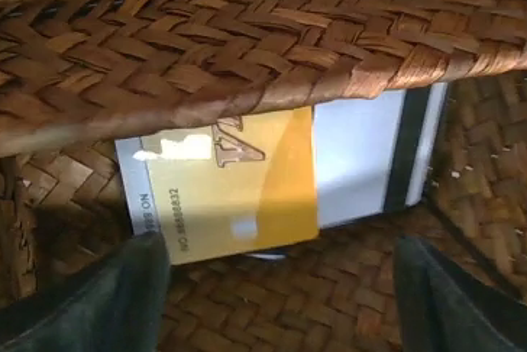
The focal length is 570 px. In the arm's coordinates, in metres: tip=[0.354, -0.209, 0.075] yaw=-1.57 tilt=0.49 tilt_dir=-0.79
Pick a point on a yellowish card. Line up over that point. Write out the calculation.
Yellowish card: pixel (233, 183)
Going straight down, the gripper lands at: (233, 166)
Error right in the picture ~ 0.000 m
Error up in the picture ~ -0.007 m
Picture right, in the arm's axes = (cos(yaw), sin(yaw)) = (cos(-1.57), sin(-1.57)) = (0.001, -1.000)
Picture up, in the arm's axes = (-sin(yaw), cos(yaw)) = (1.000, 0.001)
Move = error right * picture right + error up * picture up = 0.000 * (0.001, -1.000) + (-0.007) * (1.000, 0.001) = (-0.007, 0.000) m
New position = tip + move = (0.354, -0.209) + (-0.007, 0.000) = (0.347, -0.209) m
Length of the move = sqrt((-0.007)**2 + 0.000**2) = 0.007 m
Lined up to begin with (within 0.02 m)? 0.007 < 0.02, so yes
